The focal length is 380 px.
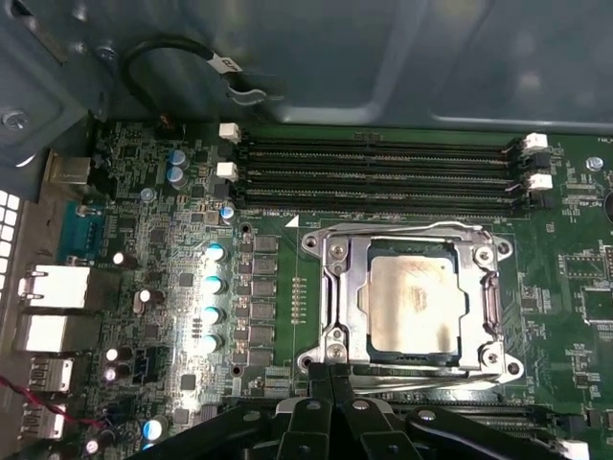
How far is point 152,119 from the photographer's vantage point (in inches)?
7.73

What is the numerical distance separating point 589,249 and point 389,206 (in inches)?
3.98

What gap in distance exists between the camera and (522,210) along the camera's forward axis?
7.22 inches

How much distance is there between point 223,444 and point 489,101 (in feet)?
0.582

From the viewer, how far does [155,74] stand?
162 millimetres

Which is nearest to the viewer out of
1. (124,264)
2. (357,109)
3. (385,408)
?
(385,408)

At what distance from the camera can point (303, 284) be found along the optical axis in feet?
0.590

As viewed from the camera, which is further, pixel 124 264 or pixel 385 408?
pixel 124 264

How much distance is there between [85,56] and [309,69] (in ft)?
0.286

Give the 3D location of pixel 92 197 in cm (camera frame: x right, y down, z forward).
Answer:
(-10.4, -1.8, 18.5)

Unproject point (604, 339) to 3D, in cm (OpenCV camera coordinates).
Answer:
(14.1, 4.9, 17.6)

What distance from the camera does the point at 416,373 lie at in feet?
0.560

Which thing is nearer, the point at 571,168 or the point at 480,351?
the point at 480,351

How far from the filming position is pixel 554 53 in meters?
0.144

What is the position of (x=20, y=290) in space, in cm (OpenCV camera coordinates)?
(-11.2, 2.2, 14.8)

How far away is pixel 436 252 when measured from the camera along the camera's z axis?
18.0 cm

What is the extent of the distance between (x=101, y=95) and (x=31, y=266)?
0.076 m

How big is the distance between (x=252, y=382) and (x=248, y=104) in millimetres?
130

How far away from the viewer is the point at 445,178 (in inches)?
7.53

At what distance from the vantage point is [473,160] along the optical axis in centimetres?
19.3

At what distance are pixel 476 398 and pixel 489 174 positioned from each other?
10.6cm

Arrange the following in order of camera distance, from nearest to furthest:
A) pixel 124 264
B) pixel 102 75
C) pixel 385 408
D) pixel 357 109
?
pixel 385 408 → pixel 102 75 → pixel 124 264 → pixel 357 109

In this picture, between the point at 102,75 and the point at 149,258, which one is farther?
the point at 149,258
